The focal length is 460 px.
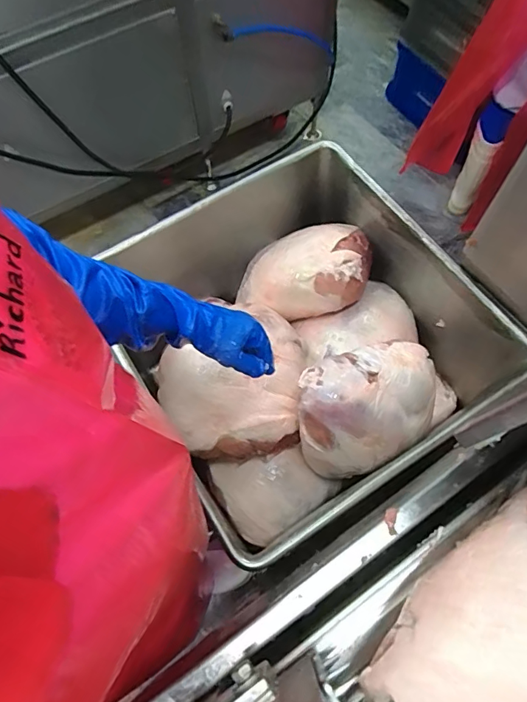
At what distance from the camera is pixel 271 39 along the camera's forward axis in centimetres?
152.8

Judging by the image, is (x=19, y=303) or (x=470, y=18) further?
(x=470, y=18)

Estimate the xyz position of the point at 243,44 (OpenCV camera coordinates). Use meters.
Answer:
(-0.064, -0.992, 1.481)

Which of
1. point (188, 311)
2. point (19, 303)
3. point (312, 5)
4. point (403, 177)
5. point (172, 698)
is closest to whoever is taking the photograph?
point (19, 303)

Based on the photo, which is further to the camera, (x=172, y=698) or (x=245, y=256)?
(x=245, y=256)

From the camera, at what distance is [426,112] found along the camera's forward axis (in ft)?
6.580

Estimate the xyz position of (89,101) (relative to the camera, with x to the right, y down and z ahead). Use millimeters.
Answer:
(-588, -842, 1545)

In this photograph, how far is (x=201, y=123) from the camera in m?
1.685

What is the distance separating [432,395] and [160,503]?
67.2 centimetres

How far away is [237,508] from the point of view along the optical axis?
1065 millimetres

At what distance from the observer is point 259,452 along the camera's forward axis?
3.229 feet

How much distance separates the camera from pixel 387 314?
3.615ft

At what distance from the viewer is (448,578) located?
0.372 m

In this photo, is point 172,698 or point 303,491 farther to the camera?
point 303,491

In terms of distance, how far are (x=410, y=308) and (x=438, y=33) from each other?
1.478 metres

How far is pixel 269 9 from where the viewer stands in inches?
56.49

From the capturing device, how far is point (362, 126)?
7.127ft

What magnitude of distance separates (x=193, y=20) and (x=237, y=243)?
0.753 meters

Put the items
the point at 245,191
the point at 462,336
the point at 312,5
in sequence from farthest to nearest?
the point at 312,5 → the point at 245,191 → the point at 462,336

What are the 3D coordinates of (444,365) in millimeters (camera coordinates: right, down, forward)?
(453, 37, 1146)

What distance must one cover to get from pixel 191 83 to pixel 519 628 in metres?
1.699

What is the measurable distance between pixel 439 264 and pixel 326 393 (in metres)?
0.364

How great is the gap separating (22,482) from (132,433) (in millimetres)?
107
